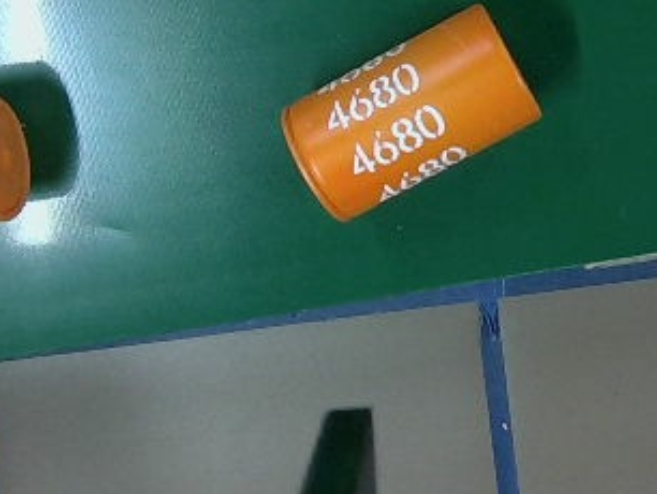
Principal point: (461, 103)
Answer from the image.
What would the coordinates of the orange cylinder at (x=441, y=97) be in the camera's reference frame (x right, y up, z backward), in centimeters?
(-0.7, 0.2, -33.9)

